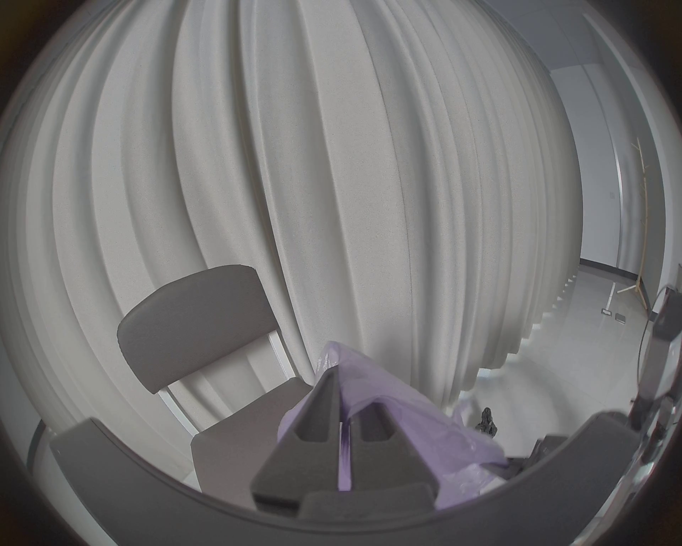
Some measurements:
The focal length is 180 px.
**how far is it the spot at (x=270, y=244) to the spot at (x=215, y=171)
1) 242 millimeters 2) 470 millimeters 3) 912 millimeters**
1

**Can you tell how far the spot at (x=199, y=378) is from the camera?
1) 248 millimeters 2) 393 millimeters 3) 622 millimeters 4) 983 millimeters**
2

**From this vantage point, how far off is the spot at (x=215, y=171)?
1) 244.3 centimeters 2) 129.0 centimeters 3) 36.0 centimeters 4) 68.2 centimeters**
3

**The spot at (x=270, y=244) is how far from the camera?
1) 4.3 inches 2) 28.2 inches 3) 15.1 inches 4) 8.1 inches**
3

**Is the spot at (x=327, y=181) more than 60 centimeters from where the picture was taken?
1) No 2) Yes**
1

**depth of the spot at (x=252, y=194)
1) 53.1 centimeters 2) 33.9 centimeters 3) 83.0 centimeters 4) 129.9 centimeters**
2

